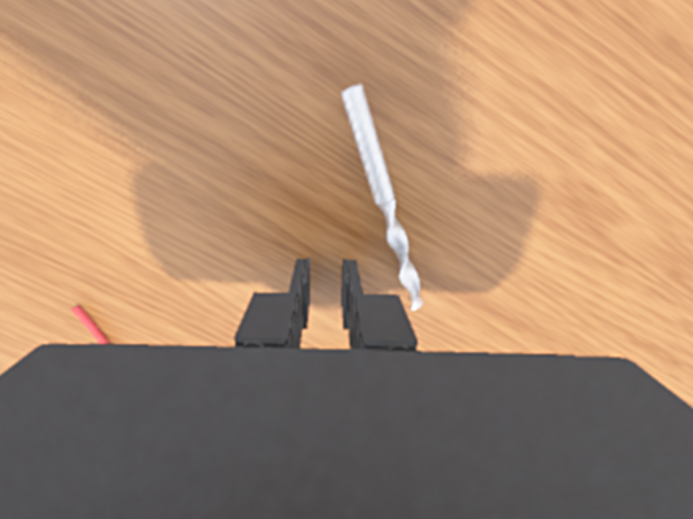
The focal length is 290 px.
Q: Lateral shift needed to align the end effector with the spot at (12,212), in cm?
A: 14 cm left
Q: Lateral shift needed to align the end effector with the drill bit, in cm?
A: 2 cm right
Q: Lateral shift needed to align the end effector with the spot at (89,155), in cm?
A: 10 cm left
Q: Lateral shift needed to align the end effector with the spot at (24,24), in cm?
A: 10 cm left
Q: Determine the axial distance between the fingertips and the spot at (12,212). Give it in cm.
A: about 1 cm
